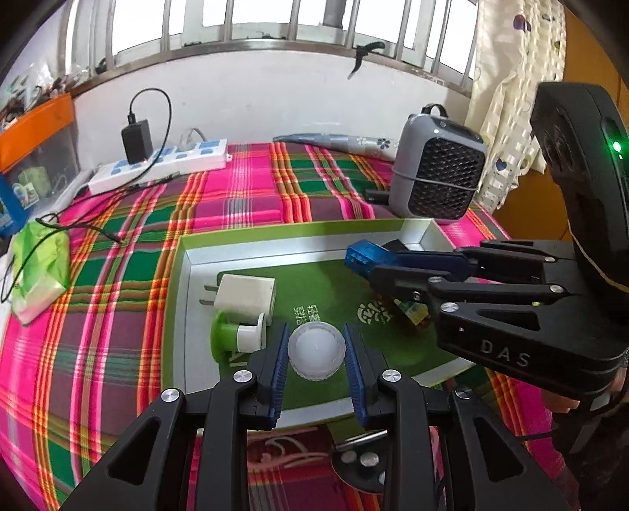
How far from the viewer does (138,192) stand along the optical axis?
276 mm

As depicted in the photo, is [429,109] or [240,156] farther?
[240,156]

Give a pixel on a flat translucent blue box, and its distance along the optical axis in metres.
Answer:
(368, 258), 0.152 metres

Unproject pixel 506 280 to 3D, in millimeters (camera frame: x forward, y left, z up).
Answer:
(116, -120, -8)

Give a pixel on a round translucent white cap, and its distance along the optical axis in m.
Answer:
(317, 350), 0.106 m

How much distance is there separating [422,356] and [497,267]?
0.087m

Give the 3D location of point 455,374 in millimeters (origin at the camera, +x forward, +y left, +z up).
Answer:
(134, -98, -73)

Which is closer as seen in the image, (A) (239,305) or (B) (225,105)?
(A) (239,305)

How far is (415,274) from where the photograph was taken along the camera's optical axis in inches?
4.76

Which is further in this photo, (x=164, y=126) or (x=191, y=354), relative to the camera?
(x=164, y=126)

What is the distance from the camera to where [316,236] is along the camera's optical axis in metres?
0.207

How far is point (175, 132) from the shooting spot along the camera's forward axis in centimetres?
41.6

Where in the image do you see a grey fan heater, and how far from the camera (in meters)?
(436, 177), 0.226 meters

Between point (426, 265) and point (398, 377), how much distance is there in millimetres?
89

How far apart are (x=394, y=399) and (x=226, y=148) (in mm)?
390

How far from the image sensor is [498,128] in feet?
1.347

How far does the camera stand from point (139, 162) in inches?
11.31

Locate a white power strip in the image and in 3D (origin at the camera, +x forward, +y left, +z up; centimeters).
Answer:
[161,165], at (28.8, 22.7, 15.2)

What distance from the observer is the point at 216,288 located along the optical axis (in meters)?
0.180

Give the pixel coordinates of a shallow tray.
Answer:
(185, 275)

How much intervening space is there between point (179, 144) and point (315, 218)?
266 mm

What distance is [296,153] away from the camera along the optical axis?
1.261ft

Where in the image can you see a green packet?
(39, 267)
